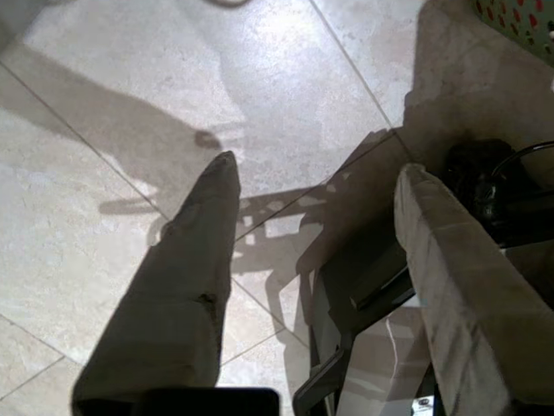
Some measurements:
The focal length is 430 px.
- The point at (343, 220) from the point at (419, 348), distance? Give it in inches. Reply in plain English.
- The estimated distance from the point at (419, 348) to the point at (343, 220) is 9.7 inches.
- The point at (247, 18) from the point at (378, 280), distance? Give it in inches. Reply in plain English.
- The estimated distance from the point at (378, 280) to the point at (247, 18) is 13.3 inches.
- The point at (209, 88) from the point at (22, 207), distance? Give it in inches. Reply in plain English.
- The estimated distance from the point at (22, 207) to the point at (209, 88) is 12.3 inches.
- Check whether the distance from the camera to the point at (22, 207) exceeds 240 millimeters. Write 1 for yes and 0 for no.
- 1
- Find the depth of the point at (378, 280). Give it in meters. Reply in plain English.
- The camera sees the point at (378, 280) at a depth of 0.477 meters.
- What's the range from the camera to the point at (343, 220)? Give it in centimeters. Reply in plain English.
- Looking through the camera, the point at (343, 220) is about 66.4 centimeters away.
